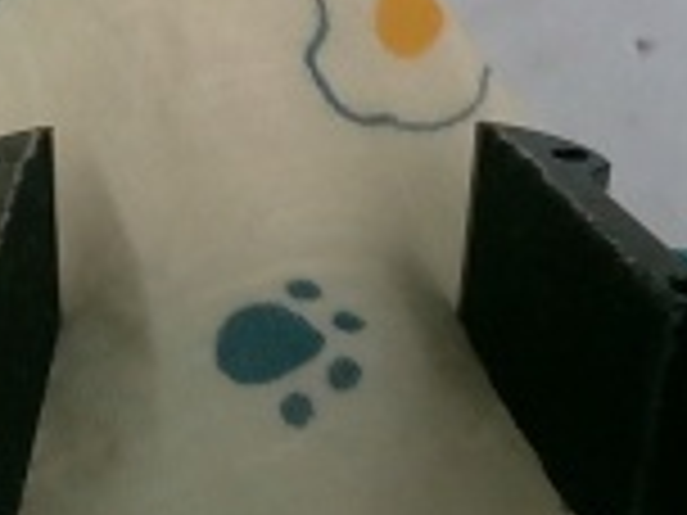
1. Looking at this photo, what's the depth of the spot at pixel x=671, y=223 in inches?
4.9 inches
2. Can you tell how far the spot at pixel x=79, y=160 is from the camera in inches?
4.0 inches
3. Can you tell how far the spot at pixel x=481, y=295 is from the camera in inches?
3.8 inches
